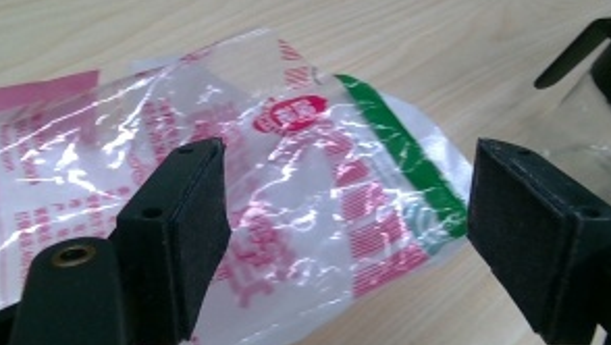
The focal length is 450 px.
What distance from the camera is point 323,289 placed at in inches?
5.53

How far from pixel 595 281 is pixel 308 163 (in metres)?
0.102

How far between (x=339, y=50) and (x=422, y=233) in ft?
0.541

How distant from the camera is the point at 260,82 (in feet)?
0.580

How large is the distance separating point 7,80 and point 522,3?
354 mm

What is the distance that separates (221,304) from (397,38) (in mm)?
224

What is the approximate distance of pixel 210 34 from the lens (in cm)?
27.0

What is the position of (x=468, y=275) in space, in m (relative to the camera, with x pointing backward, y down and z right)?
(-0.203, 0.047, 0.074)

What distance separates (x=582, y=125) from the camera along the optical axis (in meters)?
0.207

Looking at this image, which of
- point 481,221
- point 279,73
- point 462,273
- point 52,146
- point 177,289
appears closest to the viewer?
point 177,289

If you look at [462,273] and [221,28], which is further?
[221,28]

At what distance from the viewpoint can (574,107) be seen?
0.686ft

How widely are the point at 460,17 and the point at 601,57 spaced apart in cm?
15.3

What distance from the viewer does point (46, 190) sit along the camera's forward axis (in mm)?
150

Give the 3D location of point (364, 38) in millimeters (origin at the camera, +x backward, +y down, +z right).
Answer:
(-291, -87, 39)

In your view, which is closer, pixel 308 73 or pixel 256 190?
pixel 256 190

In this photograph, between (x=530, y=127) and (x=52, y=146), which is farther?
(x=530, y=127)

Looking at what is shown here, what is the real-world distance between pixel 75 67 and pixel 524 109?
0.260 metres

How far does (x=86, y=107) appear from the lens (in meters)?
0.157

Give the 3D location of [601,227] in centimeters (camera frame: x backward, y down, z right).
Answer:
(-7.1, 0.9, 4.8)

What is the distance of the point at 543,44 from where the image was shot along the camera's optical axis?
0.321m

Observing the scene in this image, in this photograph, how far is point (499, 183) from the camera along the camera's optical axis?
93mm

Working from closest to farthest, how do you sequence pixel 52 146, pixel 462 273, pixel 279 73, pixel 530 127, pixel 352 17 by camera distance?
1. pixel 52 146
2. pixel 279 73
3. pixel 462 273
4. pixel 530 127
5. pixel 352 17
